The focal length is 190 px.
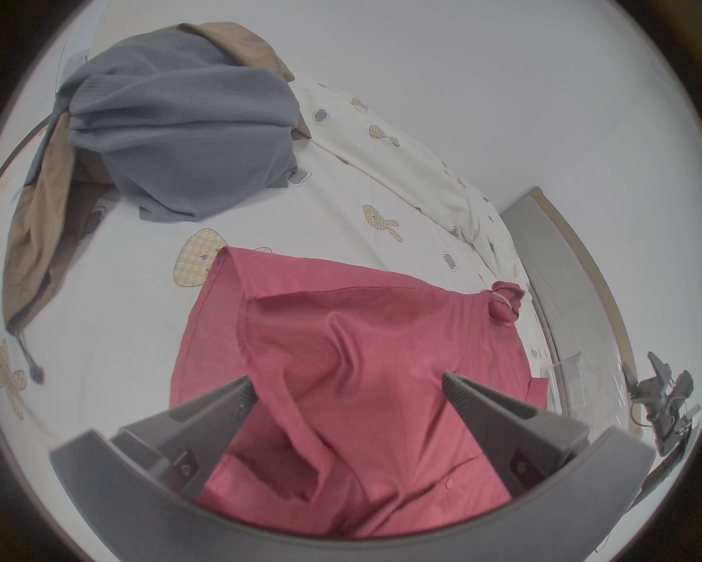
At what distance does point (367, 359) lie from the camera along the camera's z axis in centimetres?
15.5

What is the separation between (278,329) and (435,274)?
0.894 feet

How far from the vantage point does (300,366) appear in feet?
0.416

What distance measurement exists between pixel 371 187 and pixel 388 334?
1.003 feet

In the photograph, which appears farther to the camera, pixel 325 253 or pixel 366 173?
pixel 366 173

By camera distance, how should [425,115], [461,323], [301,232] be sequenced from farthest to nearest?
[425,115], [461,323], [301,232]

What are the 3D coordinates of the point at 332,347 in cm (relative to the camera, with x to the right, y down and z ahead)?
(-1.5, 5.2, 14.5)

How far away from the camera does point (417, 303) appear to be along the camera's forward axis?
20.5 centimetres

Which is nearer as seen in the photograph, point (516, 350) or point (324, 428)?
point (324, 428)

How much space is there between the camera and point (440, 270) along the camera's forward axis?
33.0 centimetres

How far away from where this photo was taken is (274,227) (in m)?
0.188

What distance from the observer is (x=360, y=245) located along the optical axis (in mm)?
242

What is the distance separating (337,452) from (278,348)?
8.7 cm

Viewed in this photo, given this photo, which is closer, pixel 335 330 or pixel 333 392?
pixel 333 392

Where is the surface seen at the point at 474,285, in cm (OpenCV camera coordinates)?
(27.7, 0.8, 38.2)

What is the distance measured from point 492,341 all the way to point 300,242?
0.349 metres

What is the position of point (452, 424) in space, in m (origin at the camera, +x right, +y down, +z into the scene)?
(0.111, 0.157, 0.161)

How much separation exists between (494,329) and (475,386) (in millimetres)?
335

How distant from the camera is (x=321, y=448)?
97 mm

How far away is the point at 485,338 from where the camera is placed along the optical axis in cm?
26.1

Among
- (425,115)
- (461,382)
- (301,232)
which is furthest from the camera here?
(425,115)

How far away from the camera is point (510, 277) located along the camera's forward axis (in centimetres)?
49.3

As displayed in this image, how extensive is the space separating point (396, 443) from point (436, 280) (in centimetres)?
24.7
